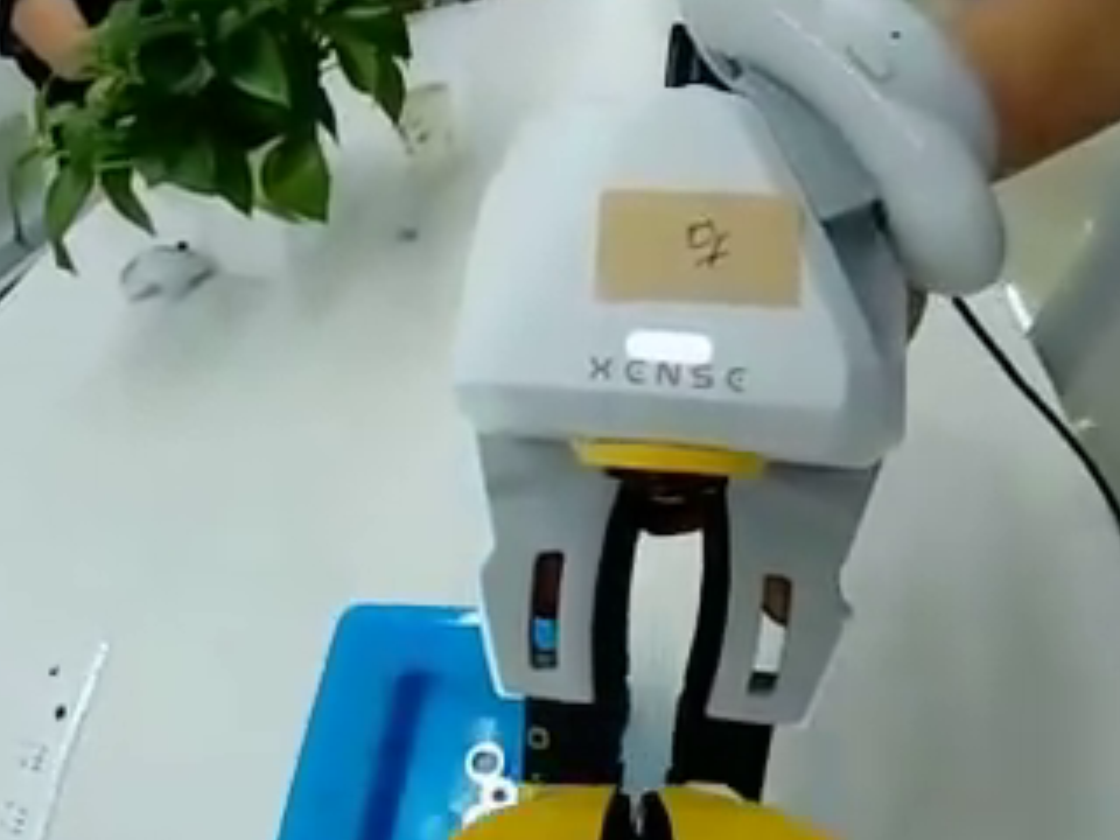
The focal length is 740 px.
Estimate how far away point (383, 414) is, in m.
0.463
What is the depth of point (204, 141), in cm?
44.6
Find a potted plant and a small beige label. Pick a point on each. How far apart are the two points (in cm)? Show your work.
Potted plant: at (208, 103), depth: about 45.0 cm
Small beige label: at (712, 250), depth: about 9.0 cm
Offset across the image: about 41.2 cm
Depth offset = 45.0 - 9.0 = 36.0 cm
Total distance = sqrt(offset across the image^2 + depth offset^2) = sqrt(41.2^2 + 36.0^2) = 54.7 cm
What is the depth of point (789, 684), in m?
0.156
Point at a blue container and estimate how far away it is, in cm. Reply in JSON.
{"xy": [393, 764], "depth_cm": 29.5}
